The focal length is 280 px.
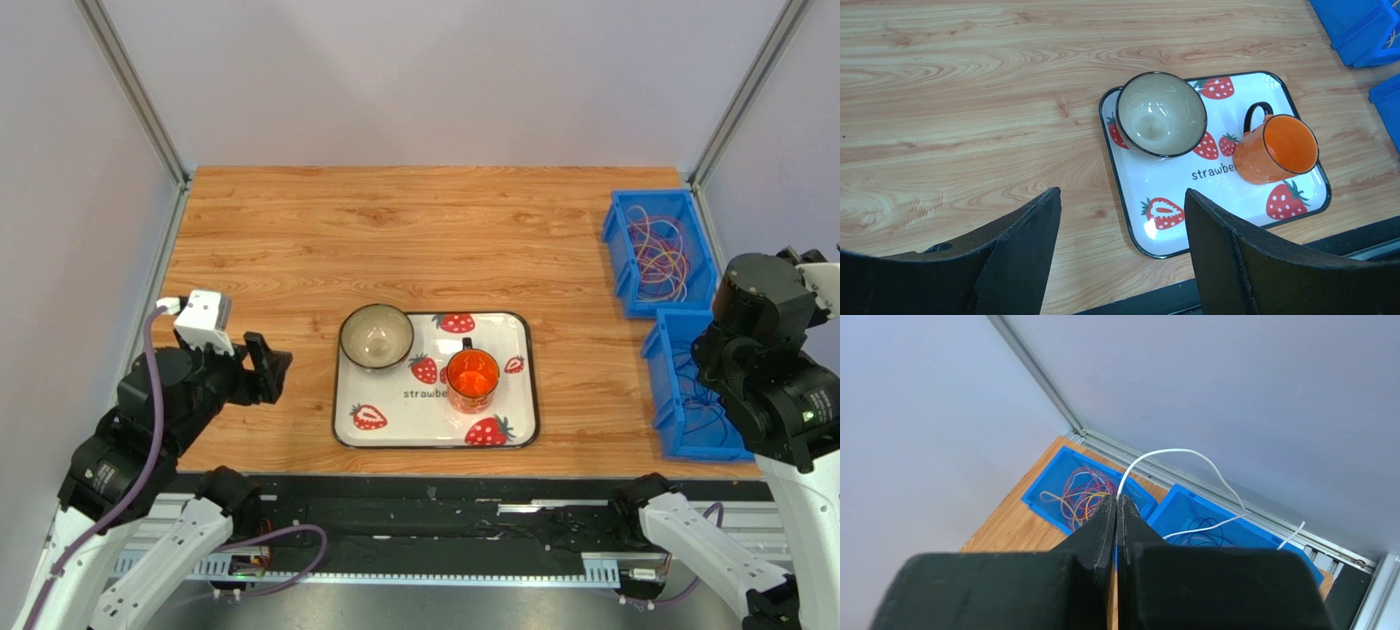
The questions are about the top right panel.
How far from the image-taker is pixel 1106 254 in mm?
384

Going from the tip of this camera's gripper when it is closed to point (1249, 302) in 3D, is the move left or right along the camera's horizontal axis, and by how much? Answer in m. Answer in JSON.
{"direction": "right", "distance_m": 0.033}

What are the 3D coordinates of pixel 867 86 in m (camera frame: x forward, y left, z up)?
(0.389, 0.356, 0.102)

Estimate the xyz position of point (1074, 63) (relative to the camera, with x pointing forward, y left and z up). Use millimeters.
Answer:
(466, 80, 159)

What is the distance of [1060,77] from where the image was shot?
1.487ft

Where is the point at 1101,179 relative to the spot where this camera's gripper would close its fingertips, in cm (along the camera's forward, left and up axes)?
(26.5, 3.2, -1.0)

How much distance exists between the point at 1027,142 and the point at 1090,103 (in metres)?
0.115

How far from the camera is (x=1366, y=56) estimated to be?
0.551m

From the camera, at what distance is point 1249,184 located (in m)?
0.457

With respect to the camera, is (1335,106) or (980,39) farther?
(1335,106)

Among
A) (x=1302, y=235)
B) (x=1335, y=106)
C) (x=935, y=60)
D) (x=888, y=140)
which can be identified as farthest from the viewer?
(x=1335, y=106)

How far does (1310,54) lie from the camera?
0.585 m

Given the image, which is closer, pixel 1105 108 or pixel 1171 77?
pixel 1171 77

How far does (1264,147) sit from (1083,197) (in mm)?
257

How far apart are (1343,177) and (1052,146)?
0.508 m

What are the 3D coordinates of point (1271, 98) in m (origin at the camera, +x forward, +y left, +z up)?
(0.520, -0.273, 0.114)

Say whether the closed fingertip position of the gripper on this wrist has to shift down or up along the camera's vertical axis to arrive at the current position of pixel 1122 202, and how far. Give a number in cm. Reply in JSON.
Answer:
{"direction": "down", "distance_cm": 3.9}

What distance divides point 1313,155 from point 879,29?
0.655m

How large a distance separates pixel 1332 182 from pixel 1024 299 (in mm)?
568

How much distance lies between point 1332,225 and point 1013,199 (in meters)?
0.506

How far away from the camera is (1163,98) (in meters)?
0.430

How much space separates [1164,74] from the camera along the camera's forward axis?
0.409 meters

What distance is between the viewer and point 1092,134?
434 mm

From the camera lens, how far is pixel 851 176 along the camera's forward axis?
35.2 cm

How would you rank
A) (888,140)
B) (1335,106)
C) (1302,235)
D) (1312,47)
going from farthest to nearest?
1. (1312,47)
2. (1335,106)
3. (1302,235)
4. (888,140)

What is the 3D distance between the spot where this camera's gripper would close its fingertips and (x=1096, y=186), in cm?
26.4
